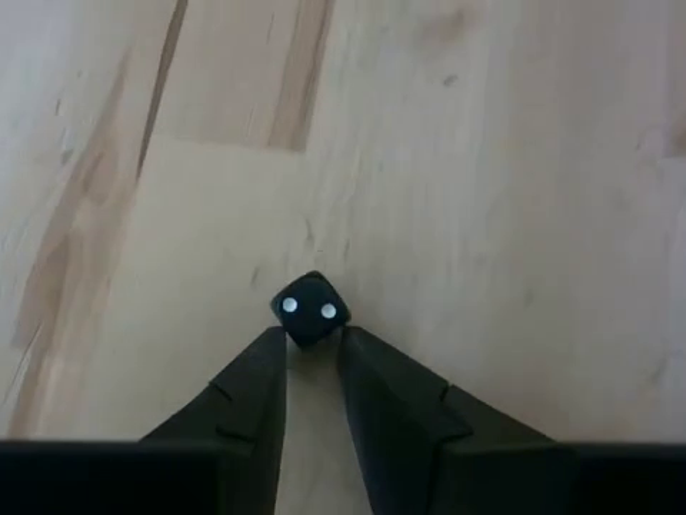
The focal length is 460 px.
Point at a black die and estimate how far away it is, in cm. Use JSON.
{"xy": [307, 305], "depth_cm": 10.6}
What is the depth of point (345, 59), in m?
0.125
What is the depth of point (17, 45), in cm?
13.8
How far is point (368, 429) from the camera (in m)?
0.088
